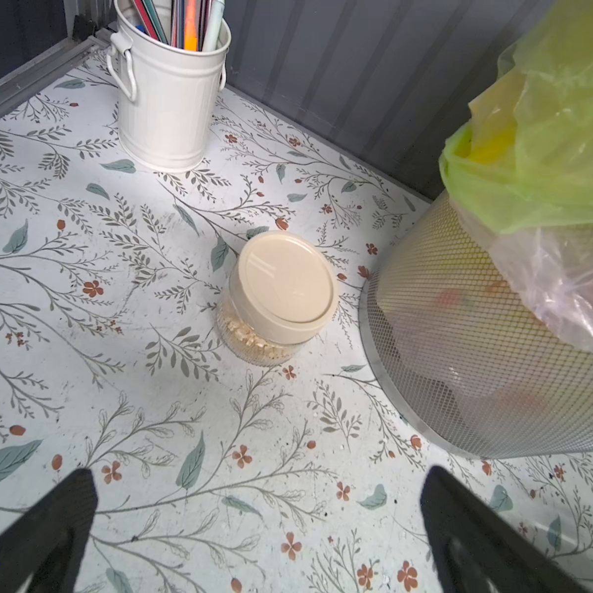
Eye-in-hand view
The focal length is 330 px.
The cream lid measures eight centimetres across.
